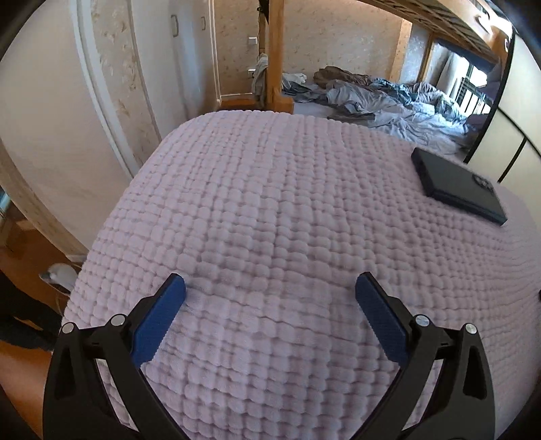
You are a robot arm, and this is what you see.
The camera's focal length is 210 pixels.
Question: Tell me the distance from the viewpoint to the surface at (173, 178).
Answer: 163 mm.

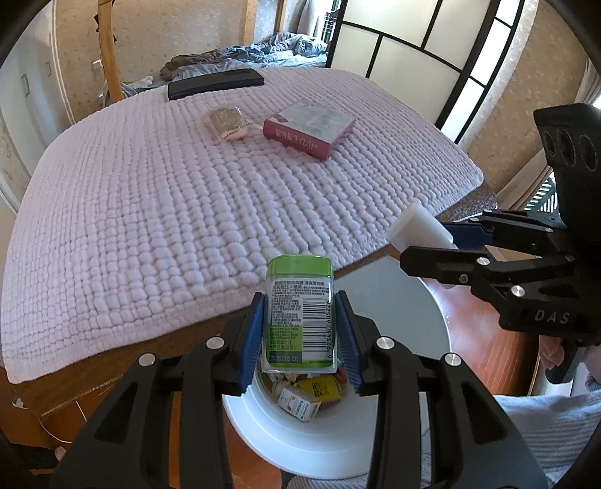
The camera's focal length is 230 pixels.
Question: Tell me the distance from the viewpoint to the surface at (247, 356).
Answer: 74 mm.

